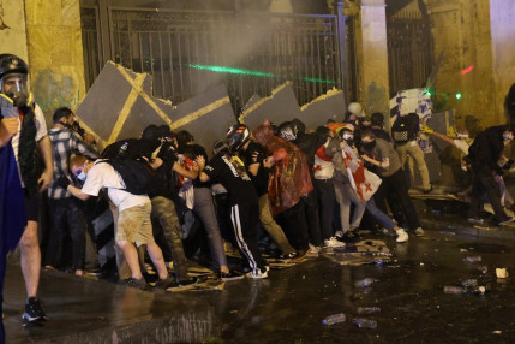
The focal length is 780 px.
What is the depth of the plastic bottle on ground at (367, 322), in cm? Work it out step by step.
Opposite edges: (354, 322), (377, 324)
Real size ~ 18.9 cm
Size in pixels = sqrt((377 - 354)**2 + (324 - 322)**2) = 23 px
Depth = focal length * real size / size in pixels = 780 * 18.9 / 23 = 641.0 cm
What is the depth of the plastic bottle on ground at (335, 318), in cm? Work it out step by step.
Opposite edges: (321, 322), (346, 316)
Real size ~ 20.6 cm
Size in pixels = sqrt((346 - 321)**2 + (322 - 316)**2) = 26 px
Depth = focal length * real size / size in pixels = 780 * 20.6 / 26 = 618.0 cm
